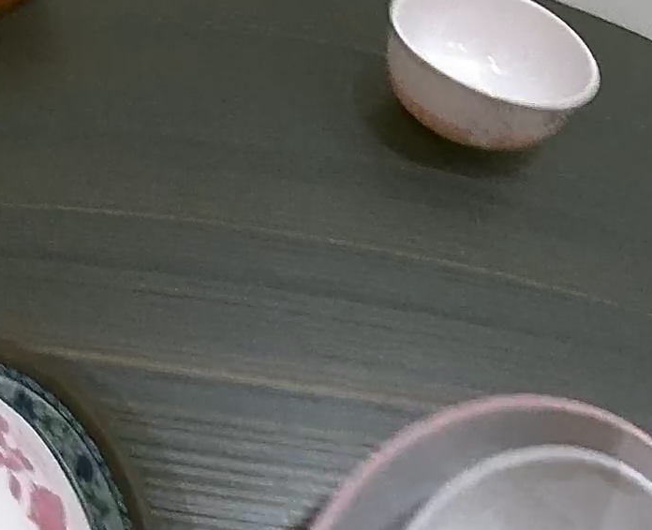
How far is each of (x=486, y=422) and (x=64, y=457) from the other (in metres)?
0.138

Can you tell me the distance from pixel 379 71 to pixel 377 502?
0.275 metres

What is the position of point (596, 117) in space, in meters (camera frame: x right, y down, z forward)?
(0.175, -0.109, 0.354)

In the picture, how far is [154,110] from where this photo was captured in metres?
0.304

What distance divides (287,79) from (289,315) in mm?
157

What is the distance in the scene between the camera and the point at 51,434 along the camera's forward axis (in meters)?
0.181

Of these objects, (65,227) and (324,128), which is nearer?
(65,227)

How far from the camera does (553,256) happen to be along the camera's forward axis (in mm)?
280

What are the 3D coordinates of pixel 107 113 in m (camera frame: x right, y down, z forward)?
(-0.121, -0.090, 0.301)

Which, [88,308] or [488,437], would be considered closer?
[488,437]

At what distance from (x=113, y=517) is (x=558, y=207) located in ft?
0.865

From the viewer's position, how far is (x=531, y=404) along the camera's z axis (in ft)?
0.485

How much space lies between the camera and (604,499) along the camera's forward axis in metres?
0.142

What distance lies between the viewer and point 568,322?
10.18 inches

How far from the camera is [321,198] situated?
27.9 centimetres

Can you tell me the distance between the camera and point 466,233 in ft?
0.918

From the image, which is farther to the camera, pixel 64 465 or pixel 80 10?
pixel 80 10

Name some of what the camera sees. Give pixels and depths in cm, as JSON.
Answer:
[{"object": "blue-patterned plate", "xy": [99, 484], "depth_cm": 17.1}]
